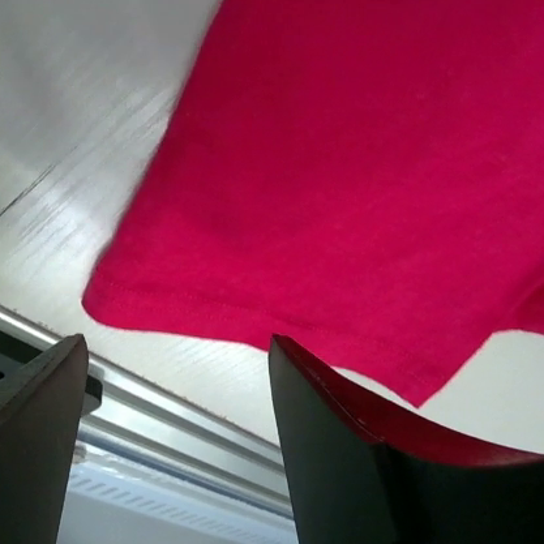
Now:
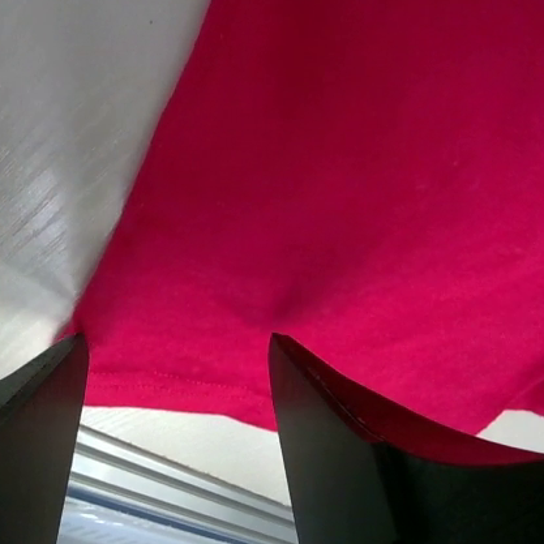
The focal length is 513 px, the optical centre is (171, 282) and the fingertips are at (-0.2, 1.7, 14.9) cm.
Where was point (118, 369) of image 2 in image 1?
[153, 289]
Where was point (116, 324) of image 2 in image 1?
[154, 242]
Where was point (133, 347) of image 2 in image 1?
[168, 267]
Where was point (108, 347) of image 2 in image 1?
[147, 266]
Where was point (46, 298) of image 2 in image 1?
[89, 221]
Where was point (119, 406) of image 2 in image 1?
[151, 331]
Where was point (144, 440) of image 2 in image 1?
[168, 376]
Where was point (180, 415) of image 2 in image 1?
[205, 343]
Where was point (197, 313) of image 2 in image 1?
[226, 233]
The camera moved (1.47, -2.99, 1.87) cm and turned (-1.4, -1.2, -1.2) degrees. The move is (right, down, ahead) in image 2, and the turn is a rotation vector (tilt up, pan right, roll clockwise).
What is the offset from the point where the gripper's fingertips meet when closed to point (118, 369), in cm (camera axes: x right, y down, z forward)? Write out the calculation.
In image 1: (153, 289)
Lens distortion: small
With the camera's turn undone = (153, 289) rotated by (1.4, 1.2, 1.2) degrees = (164, 276)
Shift in y = 276 - 369 = -93 px
Pixels from centre = 276 - 282 = -6 px
Depth = (focal length × move down - pixels from centre × move ahead) / shift = (513 × (-2.99) - (-6) × 1.87) / (-93) = (-1533.87 - (-11.22)) / (-93) = -1522.65 / (-93) = 16.4 cm
Right of the camera = (x - centre x) × depth / focal length = (118 - 171) × 16.4 / 513 = -1.7 cm
Down from the camera = (y - centre y) × depth / focal length = (369 - 282) × 16.4 / 513 = 2.8 cm
From the fingertips = (right, down, depth) - fingertips = (-1.7, 2.8, 16.4) - (-0.2, 1.7, 14.9) = (-1.5, 1.1, 1.5) cm
If I closed now, would that point be between the fingertips? maybe
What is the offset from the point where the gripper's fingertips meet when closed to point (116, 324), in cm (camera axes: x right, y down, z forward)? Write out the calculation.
In image 1: (154, 242)
Lens distortion: small
With the camera's turn undone = (154, 242) rotated by (1.4, 1.2, 1.2) degrees = (166, 229)
Shift in y = 229 - 324 = -95 px
Pixels from centre = 229 - 282 = -53 px
Depth = (focal length × move down - pixels from centre × move ahead) / shift = (513 × (-2.99) - (-53) × 1.87) / (-95) = (-1533.87 - (-99.11)) / (-95) = -1434.76 / (-95) = 15.1 cm
Right of the camera = (x - centre x) × depth / focal length = (116 - 171) × 15.1 / 513 = -1.6 cm
Down from the camera = (y - centre y) × depth / focal length = (324 - 282) × 15.1 / 513 = 1.2 cm
From the fingertips = (right, down, depth) - fingertips = (-1.6, 1.2, 15.1) - (-0.2, 1.7, 14.9) = (-1.4, -0.5, 0.2) cm
If I closed now, would that point be between the fingertips? yes
